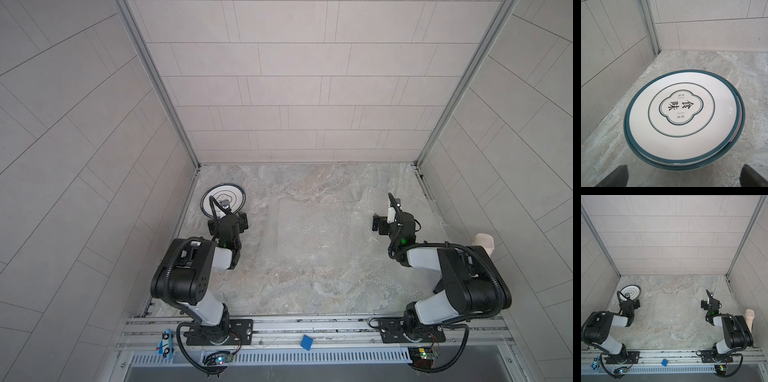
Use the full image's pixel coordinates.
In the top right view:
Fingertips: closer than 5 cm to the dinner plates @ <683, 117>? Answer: Nope
